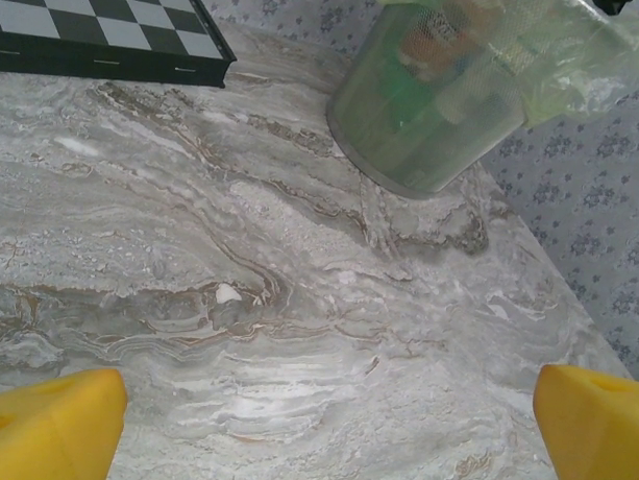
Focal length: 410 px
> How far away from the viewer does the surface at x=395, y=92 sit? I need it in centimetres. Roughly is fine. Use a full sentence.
From the lens, the surface at x=395, y=92 is about 46 centimetres away.
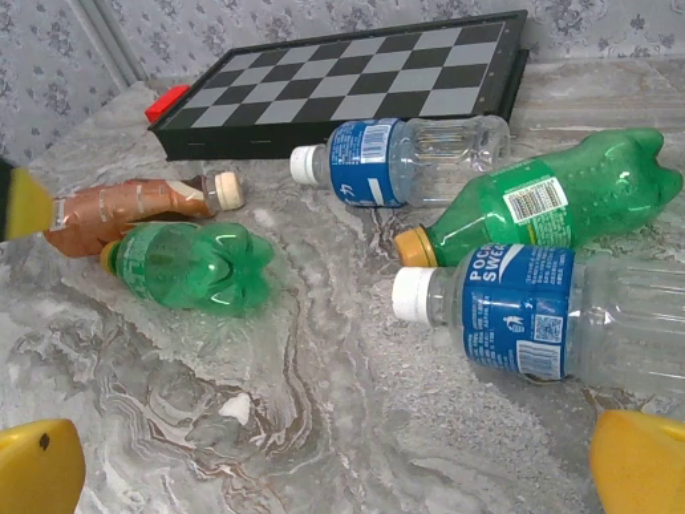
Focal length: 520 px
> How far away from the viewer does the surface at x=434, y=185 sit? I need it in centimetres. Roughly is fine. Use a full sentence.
From the lens, the surface at x=434, y=185 is about 35 centimetres away.
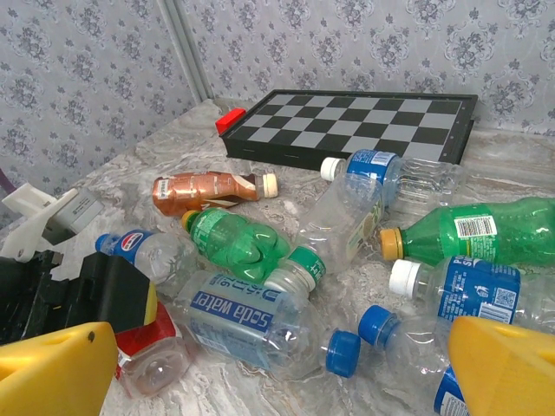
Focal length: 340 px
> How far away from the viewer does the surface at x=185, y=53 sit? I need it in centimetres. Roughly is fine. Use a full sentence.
From the lens, the surface at x=185, y=53 is about 80 centimetres away.
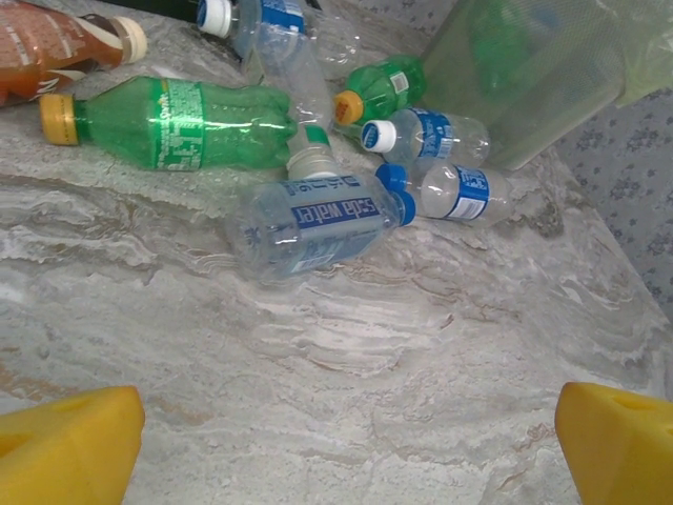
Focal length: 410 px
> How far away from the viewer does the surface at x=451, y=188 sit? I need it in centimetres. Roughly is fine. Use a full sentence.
From the lens, the surface at x=451, y=188 is about 39 centimetres away.
